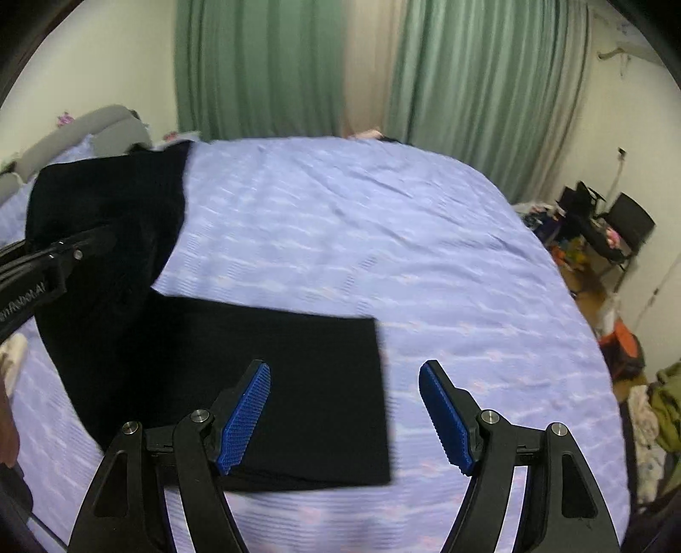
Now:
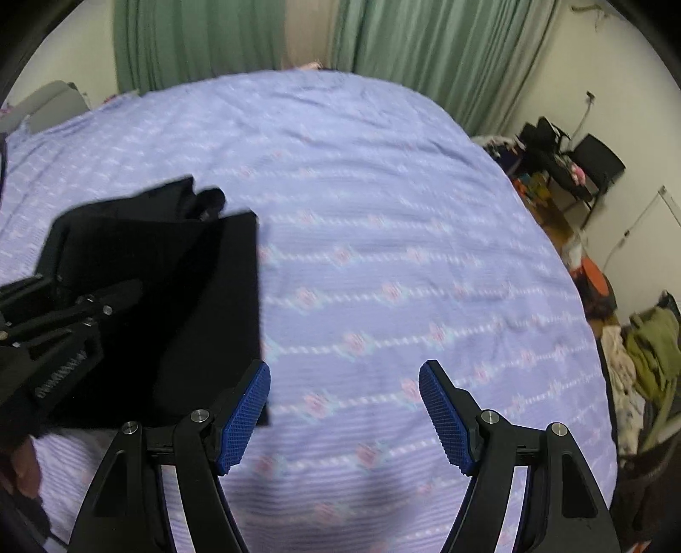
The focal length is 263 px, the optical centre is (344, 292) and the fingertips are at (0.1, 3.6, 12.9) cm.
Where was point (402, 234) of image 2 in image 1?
[482, 338]
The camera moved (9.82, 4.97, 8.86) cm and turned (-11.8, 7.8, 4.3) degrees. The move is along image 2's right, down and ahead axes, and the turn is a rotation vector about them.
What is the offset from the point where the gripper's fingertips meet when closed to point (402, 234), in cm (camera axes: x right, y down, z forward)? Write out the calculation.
In image 1: (482, 338)
Lens distortion: too large to triangulate
Estimated depth ≈ 31.8 cm
Right of the camera ≈ 7.3 cm
Down from the camera ≈ -7.3 cm
Offset = (right, down, depth) - fingertips = (7.3, -7.3, 31.8) - (0.1, 3.6, 12.9) = (7.2, -10.9, 18.9) cm
Between the fingers? no
